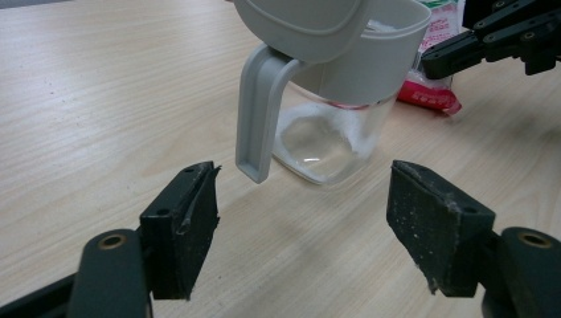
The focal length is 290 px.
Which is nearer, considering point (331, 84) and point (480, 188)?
point (331, 84)

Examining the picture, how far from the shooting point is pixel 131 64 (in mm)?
283

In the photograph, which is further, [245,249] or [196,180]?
[245,249]

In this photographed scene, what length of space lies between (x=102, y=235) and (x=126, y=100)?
20.6cm

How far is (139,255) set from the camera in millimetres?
61

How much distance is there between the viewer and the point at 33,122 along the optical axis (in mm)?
212

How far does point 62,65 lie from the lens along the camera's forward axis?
0.884 feet

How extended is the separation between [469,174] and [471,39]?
0.11 m

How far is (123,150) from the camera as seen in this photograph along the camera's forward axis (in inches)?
7.94

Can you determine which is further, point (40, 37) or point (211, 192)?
point (40, 37)

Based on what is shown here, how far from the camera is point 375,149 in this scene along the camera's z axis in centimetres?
22.8

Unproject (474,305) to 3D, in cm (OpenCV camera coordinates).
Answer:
(9.8, 7.4, 14.4)

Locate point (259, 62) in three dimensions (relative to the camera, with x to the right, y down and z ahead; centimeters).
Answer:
(-0.9, -4.4, 13.1)

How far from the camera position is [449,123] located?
0.26m

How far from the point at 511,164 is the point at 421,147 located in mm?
73

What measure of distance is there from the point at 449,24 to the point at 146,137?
30.2 centimetres

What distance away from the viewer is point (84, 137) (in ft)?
0.68
